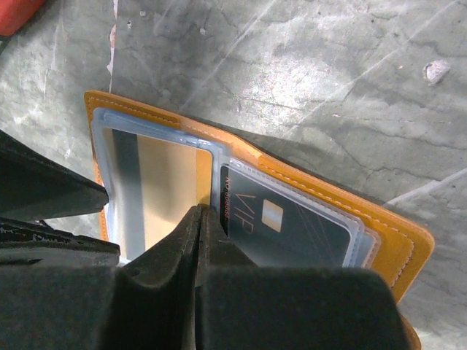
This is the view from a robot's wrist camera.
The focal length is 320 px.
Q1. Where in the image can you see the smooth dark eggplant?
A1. no smooth dark eggplant visible

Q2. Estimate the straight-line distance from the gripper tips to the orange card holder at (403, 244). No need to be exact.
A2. approximately 3 inches

